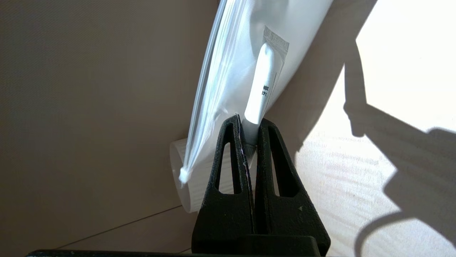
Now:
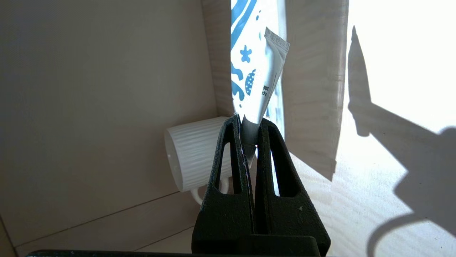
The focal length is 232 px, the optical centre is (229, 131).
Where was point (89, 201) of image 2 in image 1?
[86, 217]
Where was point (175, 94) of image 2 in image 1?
[183, 102]
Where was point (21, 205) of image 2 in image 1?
[9, 223]
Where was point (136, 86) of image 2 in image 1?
[140, 94]
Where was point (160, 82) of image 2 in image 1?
[167, 90]
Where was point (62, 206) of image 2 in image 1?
[56, 224]
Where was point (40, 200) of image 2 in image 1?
[30, 218]
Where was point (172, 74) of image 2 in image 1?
[181, 81]
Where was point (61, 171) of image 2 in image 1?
[55, 187]
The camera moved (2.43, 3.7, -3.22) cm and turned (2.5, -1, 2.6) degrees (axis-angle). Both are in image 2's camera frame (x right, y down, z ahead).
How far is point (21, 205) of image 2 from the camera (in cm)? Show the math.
Match in image 1: (9, 223)
Lens distortion: small
Corrected for the turn = (9, 223) rotated by (-2.5, 1, -2.6) degrees = (17, 243)
Disparity in y = 243 − 205 = 38 px
Pixels from centre = 243 − 131 = 112 px
Depth = (focal length × move down − pixels from centre × move ahead) ÷ disparity = (232 × 3.7 − 112 × (-3.22)) ÷ 38 = (858.4 − (-360.64)) ÷ 38 = 1219.04 ÷ 38 = 32.1 cm
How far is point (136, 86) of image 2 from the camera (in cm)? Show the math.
Match in image 1: (140, 94)
Lens distortion: small
Corrected for the turn = (140, 94) rotated by (-2.5, 1, -2.6) degrees = (144, 108)
Disparity in y = 108 − 86 = 22 px
Pixels from centre = 108 − 131 = -23 px
Depth = (focal length × move down − pixels from centre × move ahead) ÷ disparity = (232 × 3.7 − (-23) × (-3.22)) ÷ 22 = (858.4 − 74.06) ÷ 22 = 784.34 ÷ 22 = 35.7 cm
